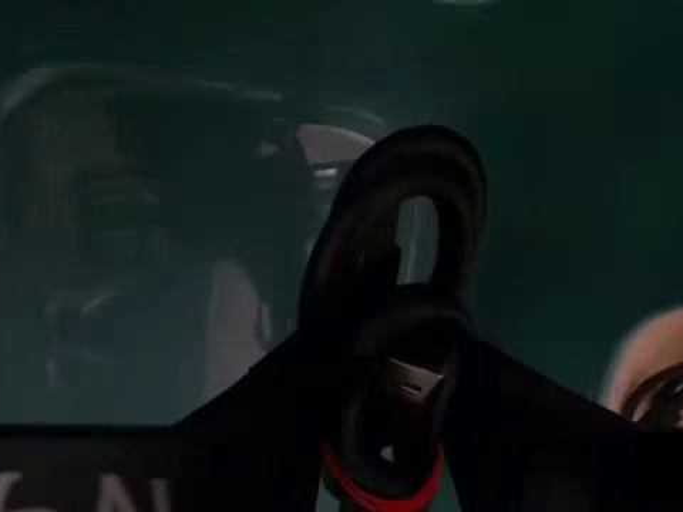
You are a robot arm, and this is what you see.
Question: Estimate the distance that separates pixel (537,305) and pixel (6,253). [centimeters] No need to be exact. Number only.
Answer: 19

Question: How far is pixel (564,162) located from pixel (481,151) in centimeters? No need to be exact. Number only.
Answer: 4

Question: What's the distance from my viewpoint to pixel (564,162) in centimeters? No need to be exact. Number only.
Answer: 18

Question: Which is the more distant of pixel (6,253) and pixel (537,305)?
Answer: pixel (537,305)

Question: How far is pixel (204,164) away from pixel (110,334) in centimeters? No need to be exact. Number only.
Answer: 6

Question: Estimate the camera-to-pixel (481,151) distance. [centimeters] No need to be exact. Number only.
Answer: 17

